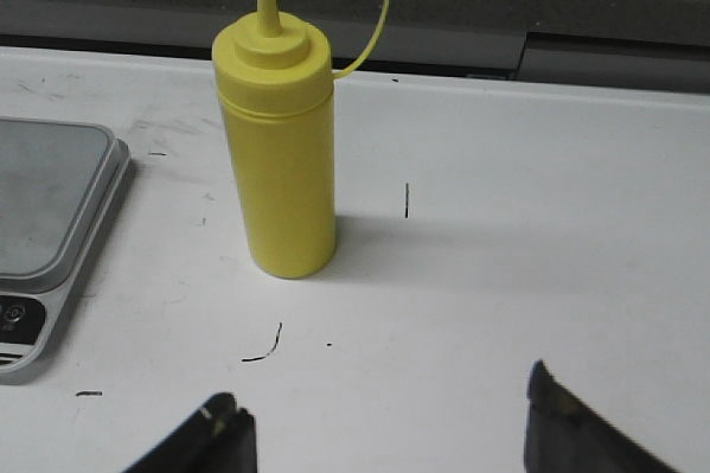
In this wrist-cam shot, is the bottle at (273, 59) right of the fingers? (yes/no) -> no
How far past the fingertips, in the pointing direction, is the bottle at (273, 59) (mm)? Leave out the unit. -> 206
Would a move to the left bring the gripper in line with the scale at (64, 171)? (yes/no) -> yes
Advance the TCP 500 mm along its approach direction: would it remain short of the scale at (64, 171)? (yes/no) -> no
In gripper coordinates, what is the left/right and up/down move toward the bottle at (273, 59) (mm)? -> left: 55, then up: 67
